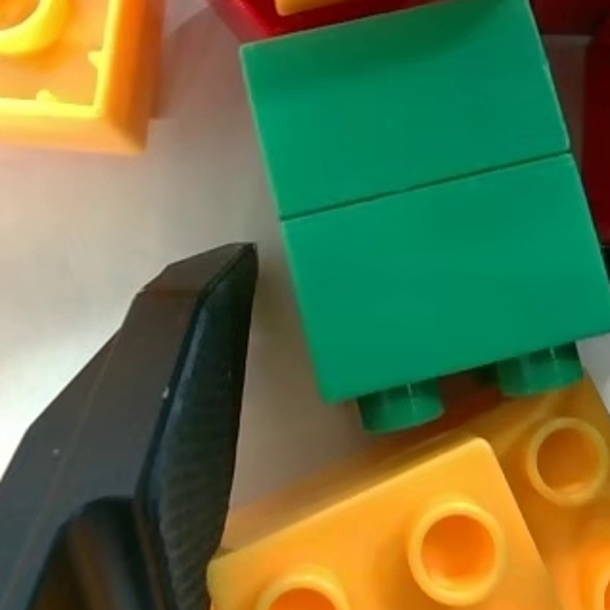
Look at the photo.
(1) Jaw opening for the green block located at column 398, row 102, in millimeters? Tell me briefly.
Solution: Just about 20 millimeters.
